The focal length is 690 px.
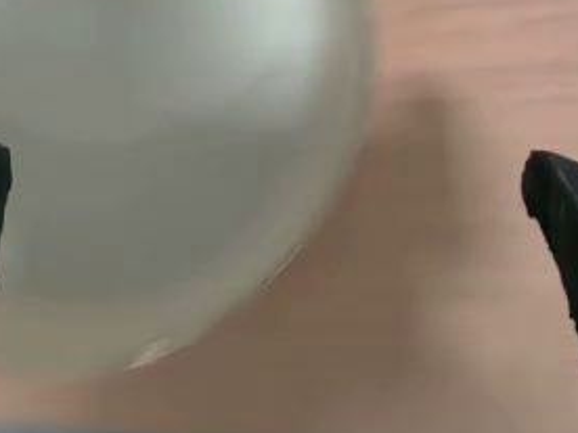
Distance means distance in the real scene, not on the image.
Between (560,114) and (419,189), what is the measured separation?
3.4 cm

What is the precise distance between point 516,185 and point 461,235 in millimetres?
16

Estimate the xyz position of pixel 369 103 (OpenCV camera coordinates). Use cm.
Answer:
(1.8, -2.5, 15.6)

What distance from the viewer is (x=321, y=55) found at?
0.523ft

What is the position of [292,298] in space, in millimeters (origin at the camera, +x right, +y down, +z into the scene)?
(0, 18, 151)

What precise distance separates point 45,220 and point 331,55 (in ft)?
0.250

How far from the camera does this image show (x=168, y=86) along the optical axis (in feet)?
0.527

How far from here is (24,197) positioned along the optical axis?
0.157 m

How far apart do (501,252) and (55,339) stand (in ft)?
0.314

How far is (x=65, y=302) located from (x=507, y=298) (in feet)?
0.304

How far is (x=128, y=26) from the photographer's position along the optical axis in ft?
0.544

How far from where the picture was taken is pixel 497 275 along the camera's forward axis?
14.5cm

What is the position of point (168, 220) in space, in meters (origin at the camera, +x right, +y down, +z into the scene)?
(-0.027, 0.001, 0.152)

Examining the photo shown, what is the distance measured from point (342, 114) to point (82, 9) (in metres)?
0.071

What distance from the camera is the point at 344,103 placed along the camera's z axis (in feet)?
0.512

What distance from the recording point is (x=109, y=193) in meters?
0.155

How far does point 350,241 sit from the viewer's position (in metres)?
0.150

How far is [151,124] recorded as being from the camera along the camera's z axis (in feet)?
0.519
